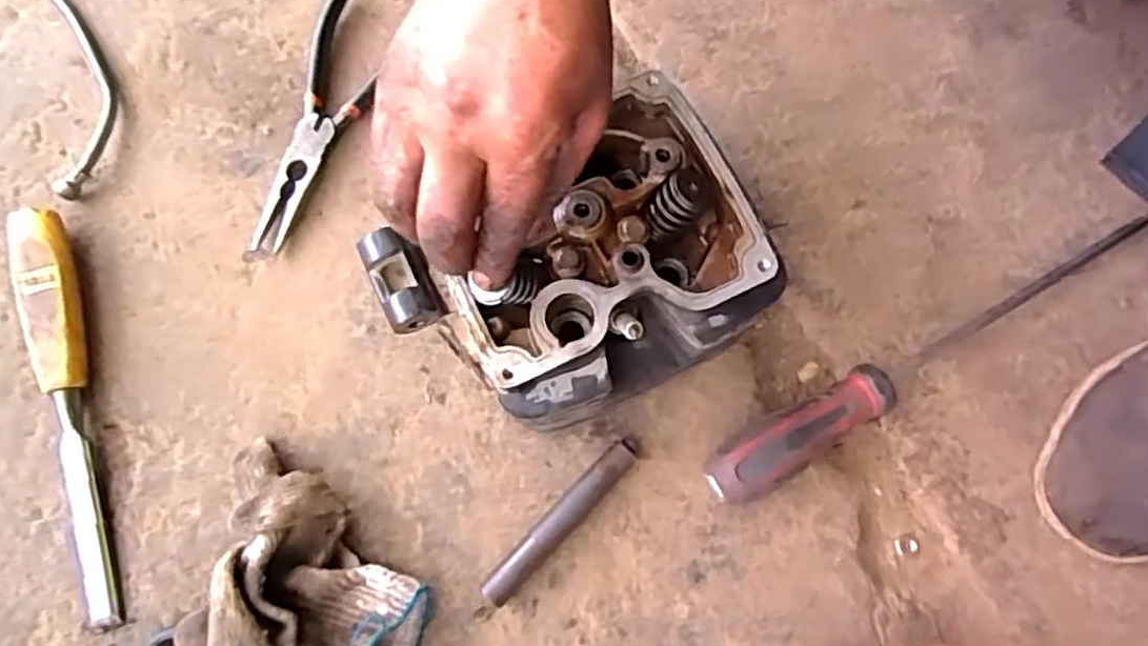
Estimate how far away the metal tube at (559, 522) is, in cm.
41.8
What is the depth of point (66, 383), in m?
0.413
